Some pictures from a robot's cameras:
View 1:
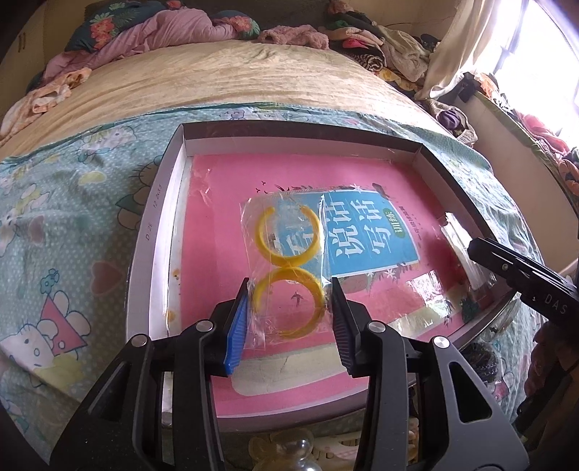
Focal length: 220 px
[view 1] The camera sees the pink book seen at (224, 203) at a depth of 173 mm.
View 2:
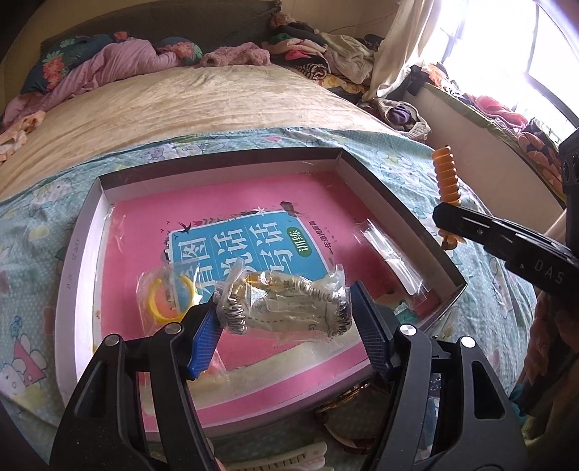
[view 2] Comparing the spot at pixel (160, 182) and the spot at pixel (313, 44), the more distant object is the spot at pixel (313, 44).
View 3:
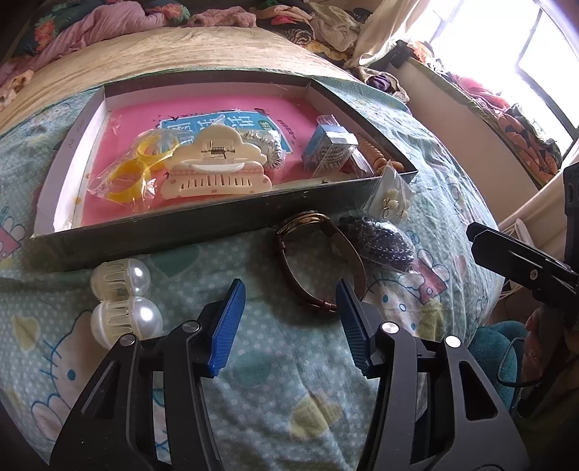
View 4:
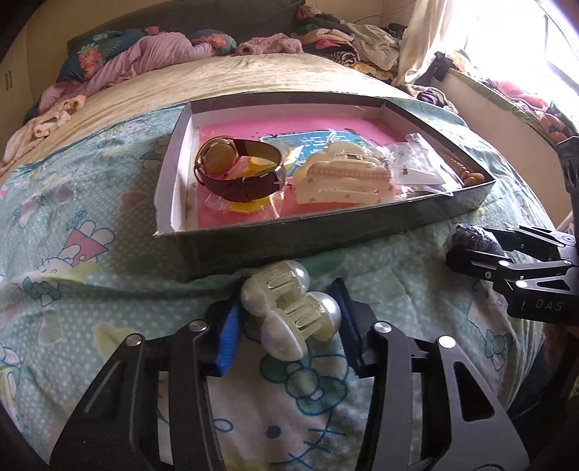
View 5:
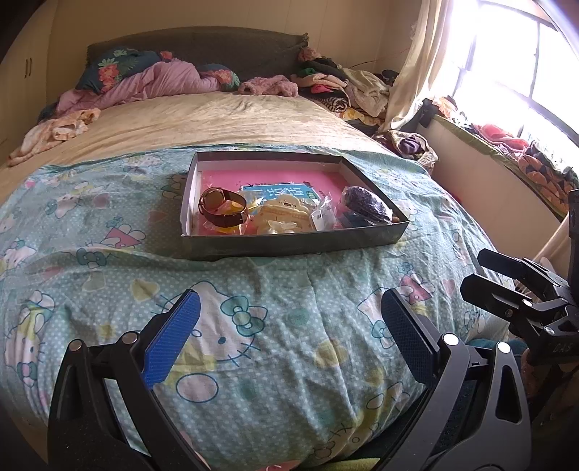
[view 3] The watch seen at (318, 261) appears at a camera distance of 155 mm.
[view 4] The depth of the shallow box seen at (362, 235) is 132 mm.
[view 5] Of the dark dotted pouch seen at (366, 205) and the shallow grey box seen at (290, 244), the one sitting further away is the dark dotted pouch.
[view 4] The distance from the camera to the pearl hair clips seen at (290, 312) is 90 mm.
